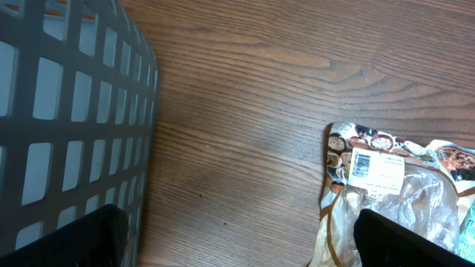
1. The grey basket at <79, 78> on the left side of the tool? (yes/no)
yes
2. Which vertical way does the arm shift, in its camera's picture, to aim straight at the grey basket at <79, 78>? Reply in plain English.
Should be up.
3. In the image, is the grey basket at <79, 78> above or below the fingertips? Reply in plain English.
In the image, the grey basket at <79, 78> is above the fingertips.
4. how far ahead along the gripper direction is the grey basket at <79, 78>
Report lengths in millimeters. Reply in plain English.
I'd say 64mm.
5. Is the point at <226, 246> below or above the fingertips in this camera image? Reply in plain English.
In the camera image, the point at <226, 246> is below the fingertips.
